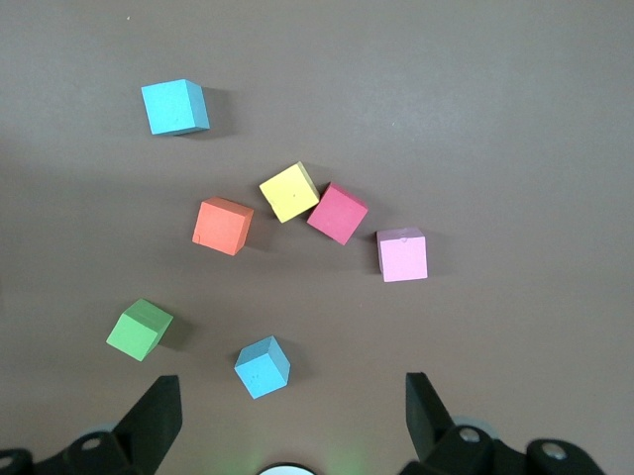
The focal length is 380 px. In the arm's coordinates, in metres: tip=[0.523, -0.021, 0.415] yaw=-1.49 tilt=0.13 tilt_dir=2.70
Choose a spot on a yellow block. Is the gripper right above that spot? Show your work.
Yellow block: pixel (291, 193)
Spot straight below the gripper: (326, 221)
Offset right in the picture ≈ -0.045 m
Offset up in the picture ≈ 0.039 m
Picture right, in the arm's axes = (cos(yaw), sin(yaw)) = (cos(-1.49), sin(-1.49)) = (0.081, -0.997)
Picture up, in the arm's axes = (-sin(yaw), cos(yaw)) = (0.997, 0.081)
Move = offset right * picture right + offset up * picture up = -0.045 * (0.081, -0.997) + 0.039 * (0.997, 0.081) = (0.035, 0.048) m
New position = tip + move = (0.523, -0.021) + (0.035, 0.048) = (0.558, 0.027) m
Length of the move = sqrt(0.035^2 + 0.048^2) = 0.059 m
Lined up (within 0.02 m)? 0.059 >= 0.02, so no
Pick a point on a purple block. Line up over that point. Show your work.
Purple block: pixel (401, 246)
Spot straight below the gripper: (326, 221)
Offset right in the picture ≈ 0.101 m
Offset up in the picture ≈ -0.033 m
Picture right, in the arm's axes = (cos(yaw), sin(yaw)) = (cos(-1.49), sin(-1.49)) = (0.081, -0.997)
Picture up, in the arm's axes = (-sin(yaw), cos(yaw)) = (0.997, 0.081)
Move = offset right * picture right + offset up * picture up = 0.101 * (0.081, -0.997) + (-0.033) * (0.997, 0.081) = (-0.025, -0.103) m
New position = tip + move = (0.523, -0.021) + (-0.025, -0.103) = (0.498, -0.124) m
Length of the move = sqrt((-0.025)^2 + (-0.103)^2) = 0.106 m
Lined up before moving (within 0.02 m)? 0.106 >= 0.02, so no
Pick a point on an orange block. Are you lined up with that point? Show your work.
Orange block: pixel (223, 223)
Spot straight below the gripper: (326, 221)
Offset right in the picture ≈ -0.140 m
Offset up in the picture ≈ -0.001 m
Picture right, in the arm's axes = (cos(yaw), sin(yaw)) = (cos(-1.49), sin(-1.49)) = (0.081, -0.997)
Picture up, in the arm's axes = (-sin(yaw), cos(yaw)) = (0.997, 0.081)
Move = offset right * picture right + offset up * picture up = -0.140 * (0.081, -0.997) + (-0.001) * (0.997, 0.081) = (-0.012, 0.139) m
New position = tip + move = (0.523, -0.021) + (-0.012, 0.139) = (0.511, 0.118) m
Length of the move = sqrt((-0.012)^2 + 0.139^2) = 0.140 m
Lined up (within 0.02 m)? 0.140 >= 0.02, so no
